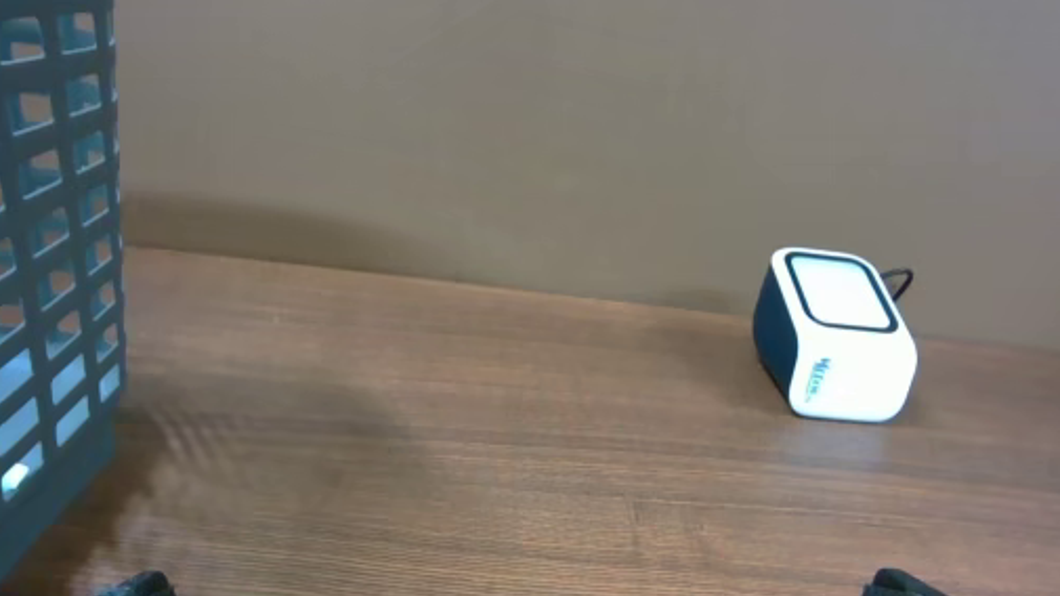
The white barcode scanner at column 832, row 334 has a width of 11 centimetres.
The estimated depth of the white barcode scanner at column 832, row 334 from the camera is 47 centimetres.
